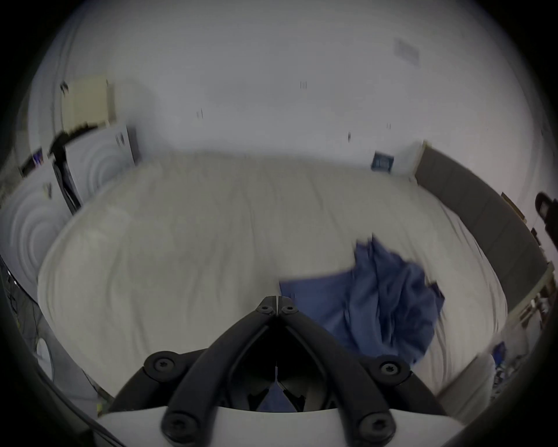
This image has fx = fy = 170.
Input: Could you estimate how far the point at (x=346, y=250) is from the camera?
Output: approximately 39.2 cm
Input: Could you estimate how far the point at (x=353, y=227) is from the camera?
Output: approximately 46.2 cm
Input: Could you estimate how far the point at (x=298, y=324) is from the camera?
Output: approximately 7.4 cm
